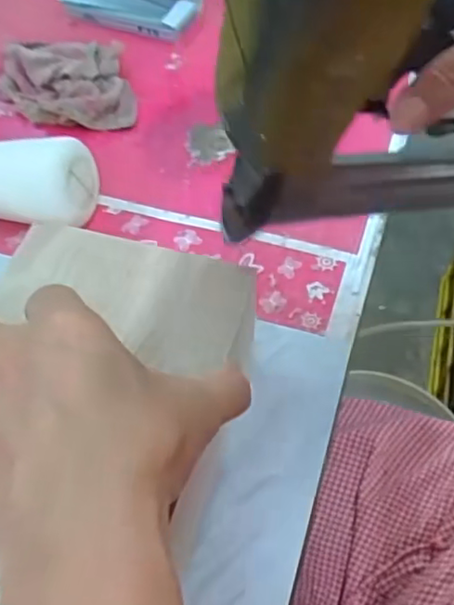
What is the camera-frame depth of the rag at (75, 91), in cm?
56.9
